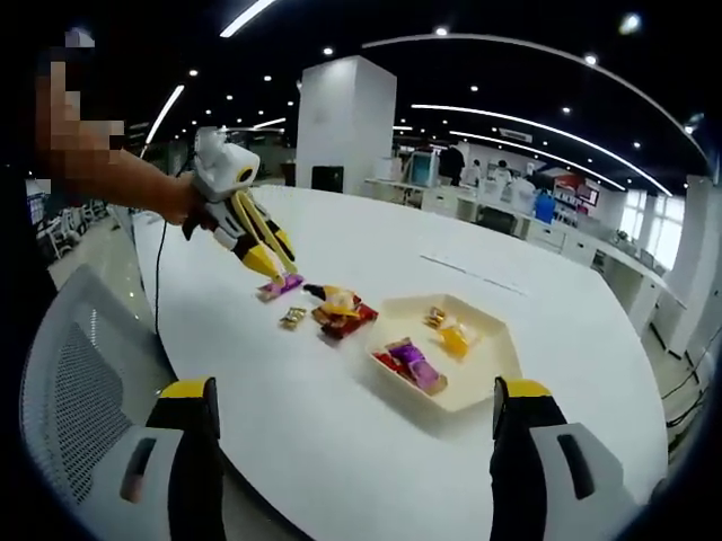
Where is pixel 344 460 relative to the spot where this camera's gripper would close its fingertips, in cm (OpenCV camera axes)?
(-2.2, 11.1, 3.8)

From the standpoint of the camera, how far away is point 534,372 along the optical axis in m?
0.25

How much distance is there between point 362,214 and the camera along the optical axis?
0.98m

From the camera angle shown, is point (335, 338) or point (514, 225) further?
point (514, 225)

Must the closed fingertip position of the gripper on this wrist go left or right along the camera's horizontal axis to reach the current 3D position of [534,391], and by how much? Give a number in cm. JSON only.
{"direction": "right", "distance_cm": 6.6}

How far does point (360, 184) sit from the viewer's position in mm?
3008

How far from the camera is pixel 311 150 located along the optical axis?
116.56 inches

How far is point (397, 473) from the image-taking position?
0.15 meters

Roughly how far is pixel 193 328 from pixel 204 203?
0.607 feet

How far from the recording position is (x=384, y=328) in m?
0.32

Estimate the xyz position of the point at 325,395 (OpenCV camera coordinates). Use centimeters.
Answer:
(-3.4, 13.0, 23.3)

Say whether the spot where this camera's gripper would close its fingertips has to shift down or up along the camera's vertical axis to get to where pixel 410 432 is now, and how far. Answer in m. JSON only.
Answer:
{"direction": "down", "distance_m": 0.101}

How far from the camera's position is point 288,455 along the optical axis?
16.3 cm

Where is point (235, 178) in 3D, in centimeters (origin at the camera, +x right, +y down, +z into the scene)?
(-15.2, -12.1, 25.3)

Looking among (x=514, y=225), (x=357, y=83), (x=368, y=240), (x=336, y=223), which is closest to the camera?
(x=368, y=240)

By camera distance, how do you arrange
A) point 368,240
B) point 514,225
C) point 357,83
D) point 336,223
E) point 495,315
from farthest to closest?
point 514,225 > point 357,83 > point 336,223 > point 368,240 > point 495,315

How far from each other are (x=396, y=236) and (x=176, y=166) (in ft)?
22.00

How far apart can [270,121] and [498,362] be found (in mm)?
6392

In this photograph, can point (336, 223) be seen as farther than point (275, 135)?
No

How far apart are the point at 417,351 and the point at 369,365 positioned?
0.201ft

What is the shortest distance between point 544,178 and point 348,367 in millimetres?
6025

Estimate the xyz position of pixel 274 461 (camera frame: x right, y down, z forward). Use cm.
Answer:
(-7.3, 16.7, 15.5)

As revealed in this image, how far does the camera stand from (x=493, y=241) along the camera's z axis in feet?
2.71

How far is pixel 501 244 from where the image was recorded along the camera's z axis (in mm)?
812

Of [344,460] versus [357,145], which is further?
[357,145]

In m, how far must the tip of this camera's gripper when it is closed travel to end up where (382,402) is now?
0.13

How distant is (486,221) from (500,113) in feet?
8.99
